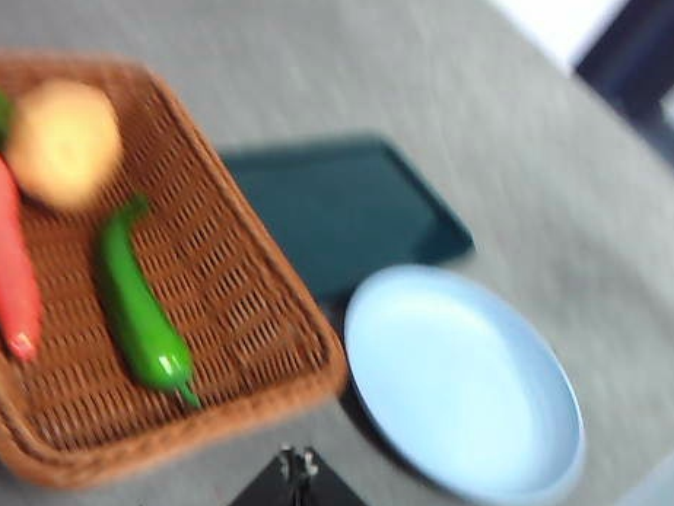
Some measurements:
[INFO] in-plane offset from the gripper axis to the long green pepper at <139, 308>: left 8.9 centimetres, then down 4.3 centimetres
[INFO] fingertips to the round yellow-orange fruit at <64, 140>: left 13.7 centimetres, then up 4.3 centimetres, then forward 29.1 centimetres
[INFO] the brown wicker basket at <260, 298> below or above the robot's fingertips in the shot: above
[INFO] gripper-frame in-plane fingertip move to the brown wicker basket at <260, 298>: left 2.4 centimetres, then down 5.0 centimetres
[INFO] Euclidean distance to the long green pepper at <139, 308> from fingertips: 25.8 centimetres
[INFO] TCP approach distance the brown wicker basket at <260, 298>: 27.9 centimetres
